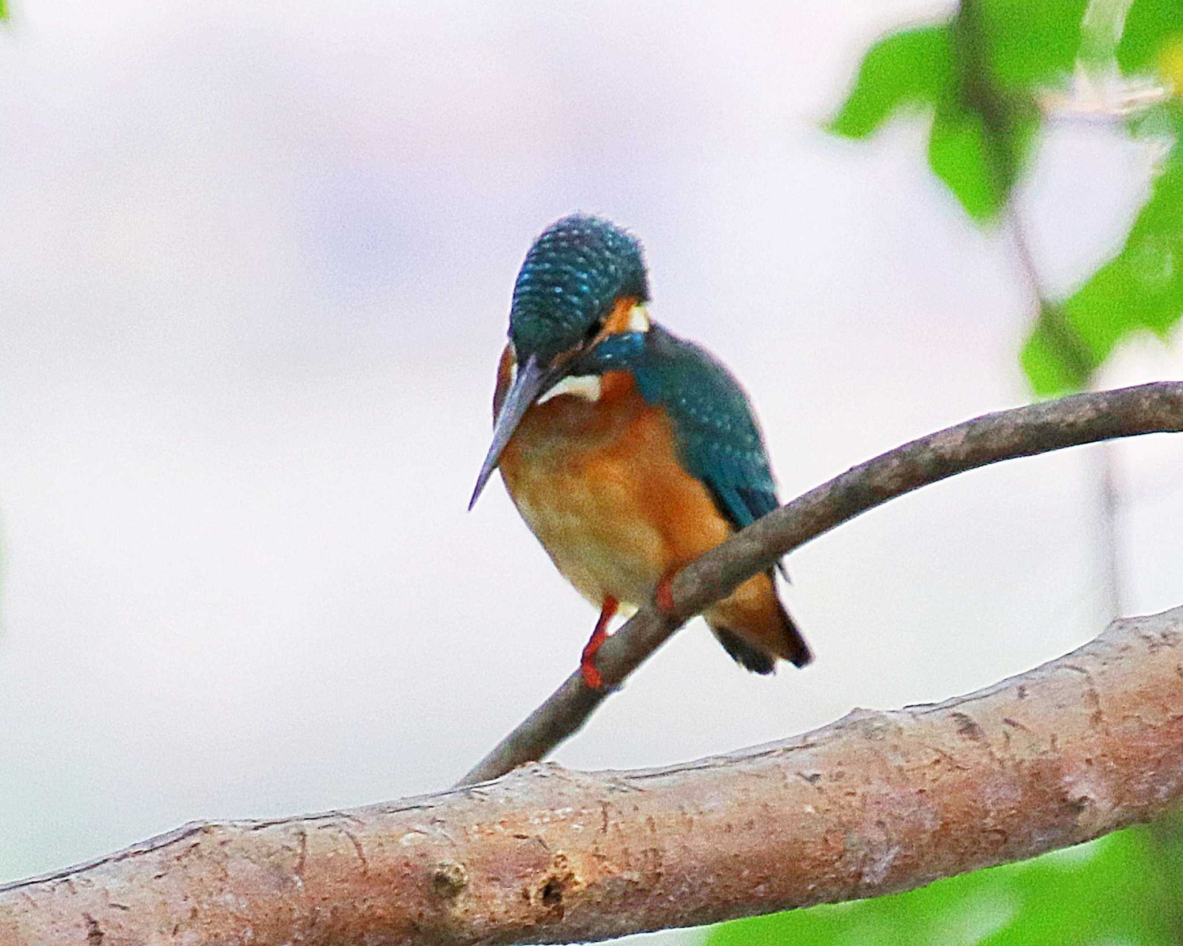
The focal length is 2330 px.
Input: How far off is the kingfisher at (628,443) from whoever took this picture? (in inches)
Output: 22.8 inches.
